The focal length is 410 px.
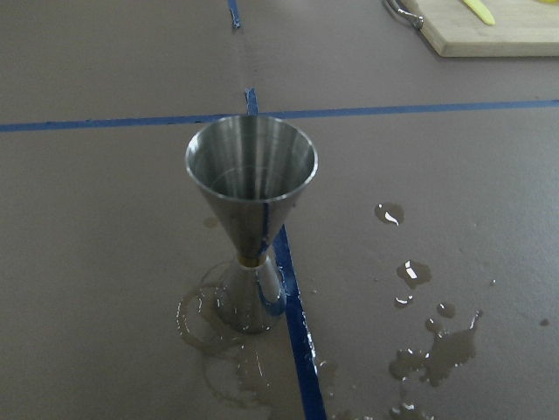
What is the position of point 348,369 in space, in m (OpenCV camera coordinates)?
(0.037, 0.084, 0.217)

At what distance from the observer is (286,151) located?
0.527 ft

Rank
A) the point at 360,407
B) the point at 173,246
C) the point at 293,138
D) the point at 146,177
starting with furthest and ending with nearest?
the point at 146,177, the point at 173,246, the point at 360,407, the point at 293,138

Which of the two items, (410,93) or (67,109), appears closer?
(67,109)

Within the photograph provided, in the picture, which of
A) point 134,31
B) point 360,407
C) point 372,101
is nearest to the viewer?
point 360,407

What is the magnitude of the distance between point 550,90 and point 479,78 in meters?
0.071

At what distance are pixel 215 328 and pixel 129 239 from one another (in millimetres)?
84

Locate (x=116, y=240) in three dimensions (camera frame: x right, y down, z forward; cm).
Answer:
(-10.4, 1.8, 25.9)

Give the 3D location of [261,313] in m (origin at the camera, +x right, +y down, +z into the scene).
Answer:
(-0.010, 0.056, 0.224)

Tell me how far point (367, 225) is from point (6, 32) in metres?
0.410

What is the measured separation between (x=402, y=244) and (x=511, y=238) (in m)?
0.079

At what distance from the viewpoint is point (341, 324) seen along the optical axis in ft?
0.763

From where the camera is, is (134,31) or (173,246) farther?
(134,31)

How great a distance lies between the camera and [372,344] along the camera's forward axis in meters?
0.226

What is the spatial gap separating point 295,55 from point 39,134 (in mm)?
249

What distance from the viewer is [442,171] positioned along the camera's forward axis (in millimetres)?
321

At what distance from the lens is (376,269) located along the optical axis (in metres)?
0.258

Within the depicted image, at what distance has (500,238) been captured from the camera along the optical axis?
28.0 centimetres

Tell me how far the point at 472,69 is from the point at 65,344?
1.432 ft

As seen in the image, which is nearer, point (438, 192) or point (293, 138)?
point (293, 138)

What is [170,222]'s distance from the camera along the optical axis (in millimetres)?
271

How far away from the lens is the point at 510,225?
0.289 metres

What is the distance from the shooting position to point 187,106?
352 mm
